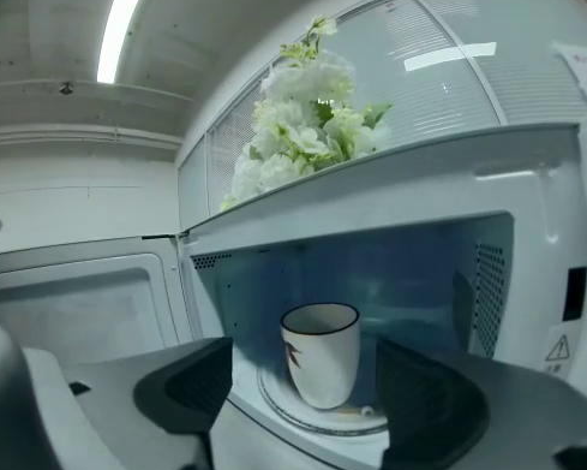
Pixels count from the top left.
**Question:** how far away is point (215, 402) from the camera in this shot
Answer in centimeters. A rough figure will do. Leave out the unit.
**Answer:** 6

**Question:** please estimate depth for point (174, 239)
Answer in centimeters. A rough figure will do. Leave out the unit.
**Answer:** 21

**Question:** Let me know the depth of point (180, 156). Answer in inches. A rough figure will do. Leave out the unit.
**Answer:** 95

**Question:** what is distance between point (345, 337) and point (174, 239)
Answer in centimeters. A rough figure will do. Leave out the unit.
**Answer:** 22

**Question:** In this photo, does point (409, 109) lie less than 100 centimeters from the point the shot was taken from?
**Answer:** Yes.

